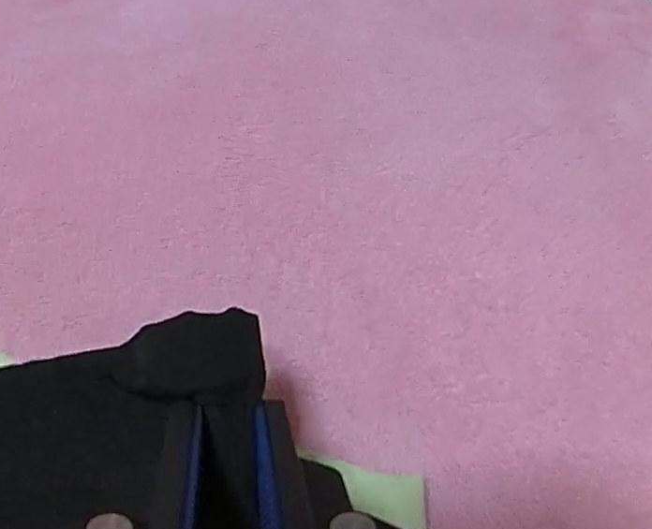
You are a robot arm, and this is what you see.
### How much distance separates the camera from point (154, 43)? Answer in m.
0.262

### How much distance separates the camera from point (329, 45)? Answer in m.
0.261

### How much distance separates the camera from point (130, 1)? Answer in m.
0.292

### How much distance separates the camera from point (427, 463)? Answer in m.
0.141

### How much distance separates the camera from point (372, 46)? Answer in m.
0.262

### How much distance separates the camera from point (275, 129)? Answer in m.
0.221

